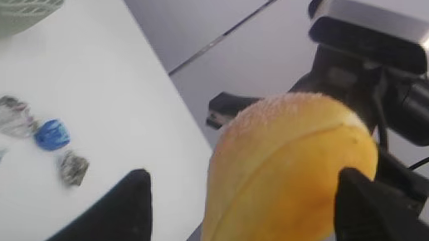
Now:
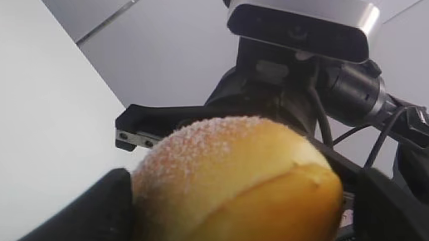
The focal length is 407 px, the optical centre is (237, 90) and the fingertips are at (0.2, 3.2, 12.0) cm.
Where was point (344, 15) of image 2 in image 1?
[409, 32]
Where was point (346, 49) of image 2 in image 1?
[408, 61]
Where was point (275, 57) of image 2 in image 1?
[345, 65]
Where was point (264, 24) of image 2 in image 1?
[339, 35]
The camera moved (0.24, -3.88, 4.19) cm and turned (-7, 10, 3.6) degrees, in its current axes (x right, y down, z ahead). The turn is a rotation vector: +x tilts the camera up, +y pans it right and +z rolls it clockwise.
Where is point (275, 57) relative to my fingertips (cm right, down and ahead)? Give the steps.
In image 1: (345, 65)
Lens distortion: small
Corrected for the turn = (345, 65) rotated by (7, -10, -3.6) degrees = (269, 11)
Shift in y = 11 − 57 = -46 px
Pixels from centre = 11 − 90 = -79 px
Depth = (focal length × move down − pixels from centre × move ahead) ÷ shift = (407 × (-3.88) − (-79) × 4.19) ÷ (-46) = (-1579.16 − (-331.01)) ÷ (-46) = -1248.15 ÷ (-46) = 27.1 cm
Right of the camera = (x − centre x) × depth ÷ focal length = (275 − 237) × 27.1 ÷ 407 = 2.5 cm
Down from the camera = (y − centre y) × depth ÷ focal length = (57 − 90) × 27.1 ÷ 407 = -2.2 cm
Offset = (right, down, depth) − fingertips = (2.5, -2.2, 27.1) − (0.2, 3.2, 12.0) = (2.3, -5.4, 15.1) cm
Would closing now pinch that exact spot? no
